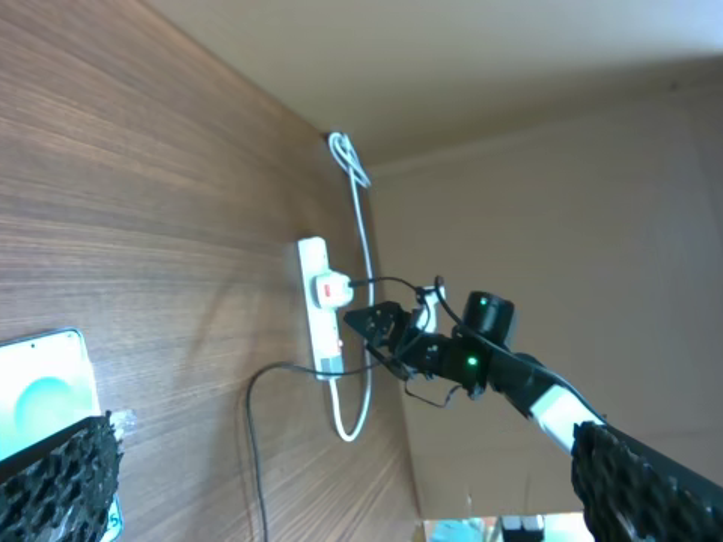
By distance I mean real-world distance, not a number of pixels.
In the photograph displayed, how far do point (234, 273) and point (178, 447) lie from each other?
0.193 m

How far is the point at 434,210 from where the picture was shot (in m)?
1.057

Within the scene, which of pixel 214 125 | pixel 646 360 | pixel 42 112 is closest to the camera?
pixel 42 112

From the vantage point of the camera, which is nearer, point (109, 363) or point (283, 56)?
point (109, 363)

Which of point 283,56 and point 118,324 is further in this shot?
point 283,56

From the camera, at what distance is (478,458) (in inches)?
40.18

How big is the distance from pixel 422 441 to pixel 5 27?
98.1 centimetres

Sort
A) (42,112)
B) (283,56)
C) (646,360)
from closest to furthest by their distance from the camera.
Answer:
(42,112) < (283,56) < (646,360)

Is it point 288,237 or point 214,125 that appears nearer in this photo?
point 214,125

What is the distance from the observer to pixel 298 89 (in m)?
0.695

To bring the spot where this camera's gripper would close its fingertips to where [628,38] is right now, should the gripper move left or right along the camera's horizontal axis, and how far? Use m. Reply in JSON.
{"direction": "right", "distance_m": 0.390}

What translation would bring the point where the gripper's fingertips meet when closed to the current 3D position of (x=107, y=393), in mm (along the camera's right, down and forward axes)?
(-182, 55, 254)

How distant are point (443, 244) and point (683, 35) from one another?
533 mm

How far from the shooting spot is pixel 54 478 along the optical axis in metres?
0.075

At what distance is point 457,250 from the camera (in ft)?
3.419

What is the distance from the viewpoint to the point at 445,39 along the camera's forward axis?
634mm

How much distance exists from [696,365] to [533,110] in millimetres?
566

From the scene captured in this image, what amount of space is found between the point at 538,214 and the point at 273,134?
578mm

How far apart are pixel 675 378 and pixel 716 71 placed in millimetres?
567

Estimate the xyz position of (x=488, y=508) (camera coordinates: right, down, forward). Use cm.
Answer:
(26.5, 49.5, 101.5)

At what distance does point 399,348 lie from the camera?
69.2 centimetres

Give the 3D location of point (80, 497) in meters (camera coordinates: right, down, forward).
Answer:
(-0.048, 0.039, 0.082)

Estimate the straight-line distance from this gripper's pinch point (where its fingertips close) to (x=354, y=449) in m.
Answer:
0.709

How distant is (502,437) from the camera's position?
3.306ft

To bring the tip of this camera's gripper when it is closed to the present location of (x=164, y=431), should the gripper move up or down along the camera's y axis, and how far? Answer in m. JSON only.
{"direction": "down", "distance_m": 0.097}

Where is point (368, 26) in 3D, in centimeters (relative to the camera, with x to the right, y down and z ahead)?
(0.8, -28.9, 57.6)

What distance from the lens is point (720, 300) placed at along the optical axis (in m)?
0.905
